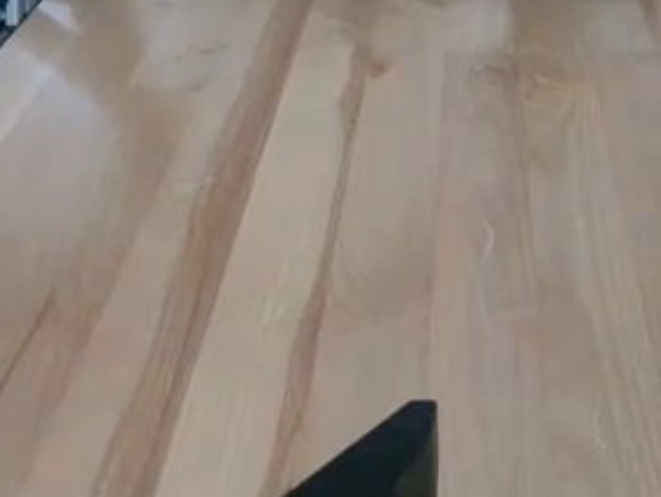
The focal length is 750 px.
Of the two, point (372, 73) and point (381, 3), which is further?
point (381, 3)

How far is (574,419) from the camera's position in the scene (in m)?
0.275

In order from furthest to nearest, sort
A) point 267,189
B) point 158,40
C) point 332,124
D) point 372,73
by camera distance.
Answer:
point 158,40, point 372,73, point 332,124, point 267,189

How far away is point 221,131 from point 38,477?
0.216 m

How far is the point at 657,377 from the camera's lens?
284mm

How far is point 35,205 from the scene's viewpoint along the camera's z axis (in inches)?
15.91

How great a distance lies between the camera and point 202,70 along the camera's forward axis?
1.604 feet

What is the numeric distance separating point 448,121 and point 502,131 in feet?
0.103

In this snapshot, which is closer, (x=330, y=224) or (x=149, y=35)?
(x=330, y=224)

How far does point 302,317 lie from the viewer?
13.00 inches

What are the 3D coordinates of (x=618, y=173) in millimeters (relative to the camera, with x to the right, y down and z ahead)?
(152, -41, 383)

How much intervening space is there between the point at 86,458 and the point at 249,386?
6.2cm

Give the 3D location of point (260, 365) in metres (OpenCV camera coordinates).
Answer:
(-0.027, 0.048, 0.313)

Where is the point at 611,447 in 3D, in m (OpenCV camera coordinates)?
(0.104, 0.074, 0.263)

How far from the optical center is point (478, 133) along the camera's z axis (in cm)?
41.8

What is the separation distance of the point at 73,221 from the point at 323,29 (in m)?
0.219

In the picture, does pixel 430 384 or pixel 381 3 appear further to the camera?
pixel 381 3

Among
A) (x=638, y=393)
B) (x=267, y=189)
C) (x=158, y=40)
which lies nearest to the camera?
(x=638, y=393)

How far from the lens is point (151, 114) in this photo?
45.7 cm

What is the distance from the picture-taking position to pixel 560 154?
1.309 ft

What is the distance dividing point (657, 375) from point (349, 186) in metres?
0.183

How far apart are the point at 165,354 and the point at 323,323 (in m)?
0.064

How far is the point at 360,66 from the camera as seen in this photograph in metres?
0.482
